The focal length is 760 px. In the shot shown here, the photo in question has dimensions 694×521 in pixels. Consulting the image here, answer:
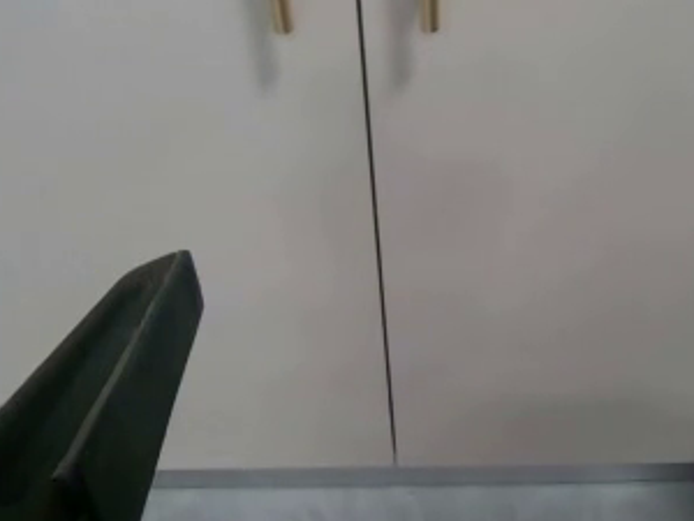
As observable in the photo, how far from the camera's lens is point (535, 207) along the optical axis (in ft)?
1.660

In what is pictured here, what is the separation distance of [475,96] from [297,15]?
0.114 meters

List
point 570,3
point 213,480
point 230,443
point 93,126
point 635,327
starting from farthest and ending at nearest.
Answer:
1. point 213,480
2. point 230,443
3. point 635,327
4. point 93,126
5. point 570,3

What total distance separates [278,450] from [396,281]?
0.779 ft

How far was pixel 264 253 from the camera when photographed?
545 millimetres

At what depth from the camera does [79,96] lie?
1.564 ft

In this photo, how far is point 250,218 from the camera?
20.73 inches

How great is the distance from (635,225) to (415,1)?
22.1 centimetres

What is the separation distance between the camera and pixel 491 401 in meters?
0.640

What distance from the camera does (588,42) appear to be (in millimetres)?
430

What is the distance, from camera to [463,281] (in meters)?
0.553

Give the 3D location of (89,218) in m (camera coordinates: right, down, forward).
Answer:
(-0.176, -0.028, 0.537)

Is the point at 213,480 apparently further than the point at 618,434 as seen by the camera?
Yes

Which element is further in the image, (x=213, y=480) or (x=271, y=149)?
(x=213, y=480)

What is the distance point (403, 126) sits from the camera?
0.472 metres

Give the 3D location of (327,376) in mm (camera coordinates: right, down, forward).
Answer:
(-16, 97, 629)

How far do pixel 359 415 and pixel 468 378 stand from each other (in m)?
0.105

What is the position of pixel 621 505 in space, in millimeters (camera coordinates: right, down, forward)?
(294, 264, 767)

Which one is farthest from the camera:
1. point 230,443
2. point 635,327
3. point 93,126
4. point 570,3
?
point 230,443

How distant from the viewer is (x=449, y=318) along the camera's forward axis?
57.8cm

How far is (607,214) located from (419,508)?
1.401 ft

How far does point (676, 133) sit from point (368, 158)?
0.648ft

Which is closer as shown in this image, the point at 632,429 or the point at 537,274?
the point at 537,274
